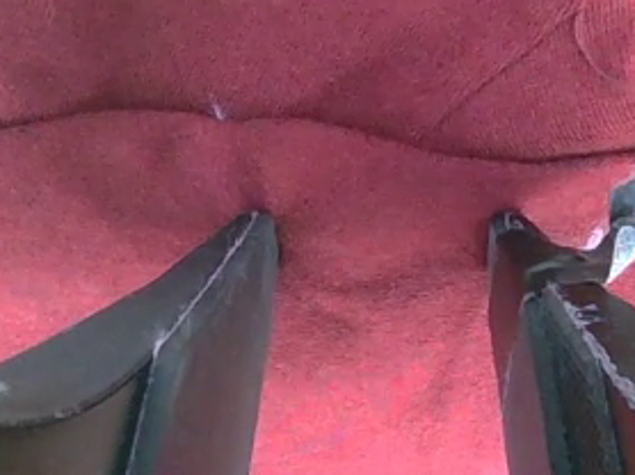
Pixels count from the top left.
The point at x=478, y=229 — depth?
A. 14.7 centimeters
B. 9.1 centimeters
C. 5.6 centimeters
A. 14.7 centimeters
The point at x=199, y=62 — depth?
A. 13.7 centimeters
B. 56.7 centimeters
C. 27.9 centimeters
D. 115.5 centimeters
A. 13.7 centimeters
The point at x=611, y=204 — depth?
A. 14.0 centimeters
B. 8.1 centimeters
A. 14.0 centimeters
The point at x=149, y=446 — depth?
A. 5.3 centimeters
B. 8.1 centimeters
B. 8.1 centimeters
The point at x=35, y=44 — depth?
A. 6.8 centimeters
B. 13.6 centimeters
B. 13.6 centimeters
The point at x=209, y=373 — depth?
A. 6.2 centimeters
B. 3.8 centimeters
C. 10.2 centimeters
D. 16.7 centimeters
C. 10.2 centimeters
